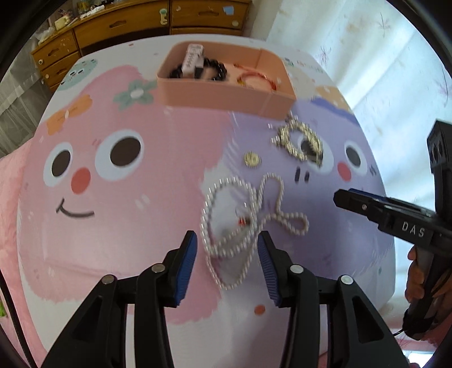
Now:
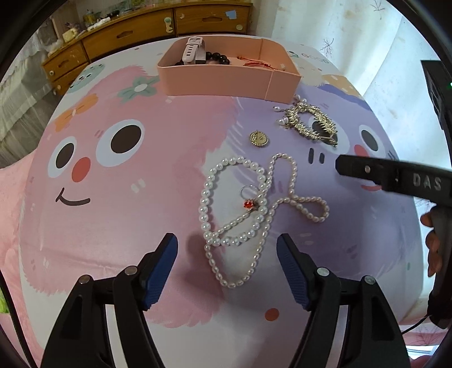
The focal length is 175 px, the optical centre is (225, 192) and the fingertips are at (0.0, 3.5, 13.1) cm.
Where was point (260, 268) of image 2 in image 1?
[250, 273]
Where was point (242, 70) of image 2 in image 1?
[241, 91]
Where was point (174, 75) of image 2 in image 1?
[175, 89]
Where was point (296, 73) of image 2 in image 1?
[291, 93]
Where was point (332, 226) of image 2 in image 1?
[311, 237]
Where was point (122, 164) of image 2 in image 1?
[124, 179]
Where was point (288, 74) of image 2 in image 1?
[283, 96]
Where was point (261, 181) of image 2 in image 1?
[252, 200]
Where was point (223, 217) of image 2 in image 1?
[220, 232]
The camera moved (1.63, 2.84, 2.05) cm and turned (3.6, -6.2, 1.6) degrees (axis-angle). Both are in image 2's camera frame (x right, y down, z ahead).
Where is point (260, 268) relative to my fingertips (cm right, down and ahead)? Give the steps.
Same point in image 1: (250, 273)
Lens distortion: too large to triangulate
Depth by eye ≈ 13.1 cm
Right of the camera ≈ 2.9 cm
Down from the camera ≈ 6.2 cm
From the fingertips = (right, down, depth) - fingertips = (2.9, 6.2, 13.1) - (0.0, 3.5, 13.1) = (2.9, 2.7, 0.0) cm
Is that point where the fingertips would close? no
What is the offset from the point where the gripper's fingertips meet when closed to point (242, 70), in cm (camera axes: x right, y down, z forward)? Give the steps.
Same point in image 1: (241, 91)
Lens distortion: too large to triangulate
Depth by eye ≈ 16.3 cm
Right of the camera ≈ 2.0 cm
Down from the camera ≈ -13.8 cm
From the fingertips = (right, down, depth) - fingertips = (2.0, -13.8, 16.3) - (0.0, 3.5, 13.1) = (2.0, -17.3, 3.2) cm
Is that point where the fingertips would close? no
